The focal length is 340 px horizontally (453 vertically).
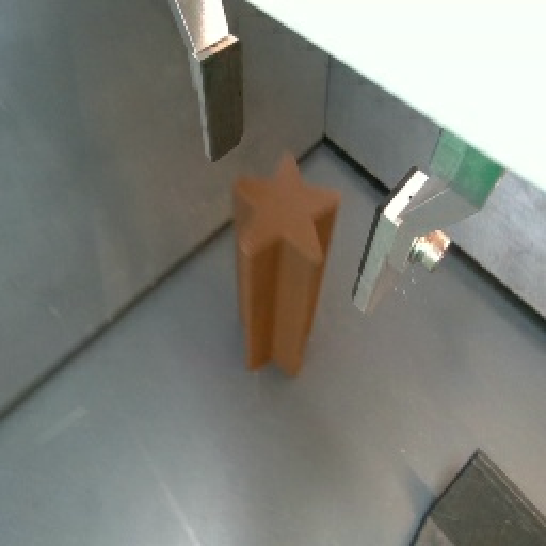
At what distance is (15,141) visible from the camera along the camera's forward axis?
0.647 feet

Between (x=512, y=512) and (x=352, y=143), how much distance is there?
0.788 feet

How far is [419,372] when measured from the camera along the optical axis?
234 millimetres

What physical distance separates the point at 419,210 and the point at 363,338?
154 mm

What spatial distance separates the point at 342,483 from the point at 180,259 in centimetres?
16.4

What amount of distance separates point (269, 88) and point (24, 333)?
22.6 centimetres

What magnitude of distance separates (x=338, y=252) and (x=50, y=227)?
0.682 feet

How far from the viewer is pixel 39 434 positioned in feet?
0.676

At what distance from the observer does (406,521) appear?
19.3 cm

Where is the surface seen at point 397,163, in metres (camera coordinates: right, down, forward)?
(0.116, -0.075, 0.295)

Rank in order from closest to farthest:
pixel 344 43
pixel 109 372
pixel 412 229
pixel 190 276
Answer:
pixel 344 43
pixel 412 229
pixel 109 372
pixel 190 276

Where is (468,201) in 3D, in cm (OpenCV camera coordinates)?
(5.5, -1.5, 9.0)

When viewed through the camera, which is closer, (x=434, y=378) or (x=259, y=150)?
(x=434, y=378)

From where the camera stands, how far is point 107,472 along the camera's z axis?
19.8cm

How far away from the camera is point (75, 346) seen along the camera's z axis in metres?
0.223

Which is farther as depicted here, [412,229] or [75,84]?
[75,84]

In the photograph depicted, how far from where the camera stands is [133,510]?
19.0 centimetres

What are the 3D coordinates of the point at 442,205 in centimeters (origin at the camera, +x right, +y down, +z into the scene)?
(5.1, -1.5, 9.5)

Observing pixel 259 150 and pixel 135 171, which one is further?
pixel 259 150

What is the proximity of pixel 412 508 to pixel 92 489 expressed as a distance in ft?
0.619

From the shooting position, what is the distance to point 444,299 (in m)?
0.261

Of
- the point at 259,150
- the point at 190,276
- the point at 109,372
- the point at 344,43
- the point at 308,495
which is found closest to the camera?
the point at 344,43

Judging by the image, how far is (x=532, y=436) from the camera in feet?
0.712
